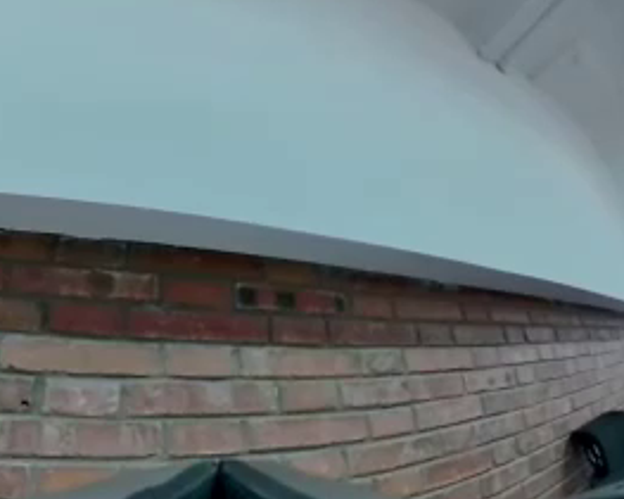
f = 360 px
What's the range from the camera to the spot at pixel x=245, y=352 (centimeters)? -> 54.5 centimeters
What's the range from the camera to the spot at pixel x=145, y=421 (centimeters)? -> 41.6 centimeters
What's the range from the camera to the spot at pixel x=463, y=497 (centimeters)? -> 64.4 centimeters
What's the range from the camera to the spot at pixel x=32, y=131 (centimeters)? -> 37.9 centimeters
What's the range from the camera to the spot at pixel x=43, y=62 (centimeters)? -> 44.2 centimeters
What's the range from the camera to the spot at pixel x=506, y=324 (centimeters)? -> 98.6 centimeters
